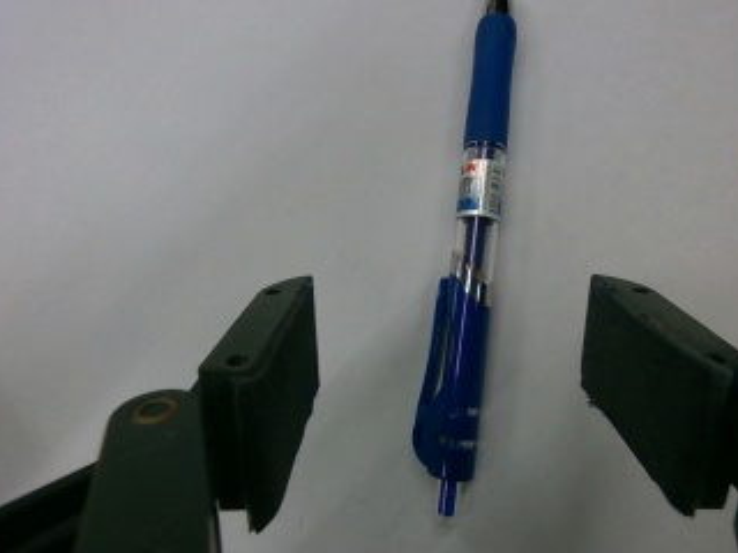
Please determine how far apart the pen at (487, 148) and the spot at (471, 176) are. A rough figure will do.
9 mm
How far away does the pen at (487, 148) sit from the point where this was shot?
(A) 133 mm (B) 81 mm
A
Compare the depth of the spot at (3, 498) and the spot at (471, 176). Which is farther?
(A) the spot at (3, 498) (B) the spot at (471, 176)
A
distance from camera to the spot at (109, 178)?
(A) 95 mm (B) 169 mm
B
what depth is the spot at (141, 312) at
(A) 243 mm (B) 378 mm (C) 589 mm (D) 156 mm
D
